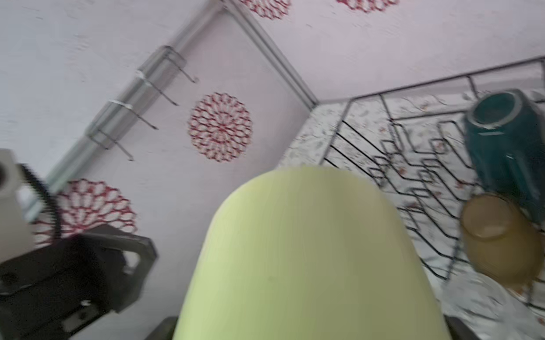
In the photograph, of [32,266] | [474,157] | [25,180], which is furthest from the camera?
[474,157]

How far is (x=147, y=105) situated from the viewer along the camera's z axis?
71.0 centimetres

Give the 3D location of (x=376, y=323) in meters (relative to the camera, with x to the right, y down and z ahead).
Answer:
(0.024, 0.033, 0.065)

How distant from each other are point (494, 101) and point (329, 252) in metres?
0.314

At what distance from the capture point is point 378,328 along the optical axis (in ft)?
0.212

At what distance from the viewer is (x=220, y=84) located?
0.783 meters

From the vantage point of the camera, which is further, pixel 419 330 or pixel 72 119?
pixel 72 119

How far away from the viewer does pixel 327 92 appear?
0.828 m

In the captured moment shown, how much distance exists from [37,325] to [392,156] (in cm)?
50.8

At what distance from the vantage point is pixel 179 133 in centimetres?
75.3

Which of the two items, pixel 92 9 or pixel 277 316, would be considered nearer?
pixel 277 316

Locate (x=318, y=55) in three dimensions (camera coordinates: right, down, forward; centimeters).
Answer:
(12.1, -26.9, 73.2)

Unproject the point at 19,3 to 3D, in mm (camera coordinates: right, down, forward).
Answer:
(-453, -283, 606)

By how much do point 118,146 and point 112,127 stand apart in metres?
0.041

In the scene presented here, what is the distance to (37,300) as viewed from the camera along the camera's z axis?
0.673 feet

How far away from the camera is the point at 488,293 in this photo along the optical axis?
0.755ft

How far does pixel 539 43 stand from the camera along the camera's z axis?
388 mm

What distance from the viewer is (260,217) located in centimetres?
9.1

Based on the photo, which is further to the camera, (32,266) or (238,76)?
(238,76)

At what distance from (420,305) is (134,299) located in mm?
244

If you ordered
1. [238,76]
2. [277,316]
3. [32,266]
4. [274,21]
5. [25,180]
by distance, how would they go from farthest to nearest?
[238,76], [274,21], [25,180], [32,266], [277,316]

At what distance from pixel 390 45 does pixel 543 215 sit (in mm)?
414

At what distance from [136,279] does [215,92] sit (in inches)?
23.28
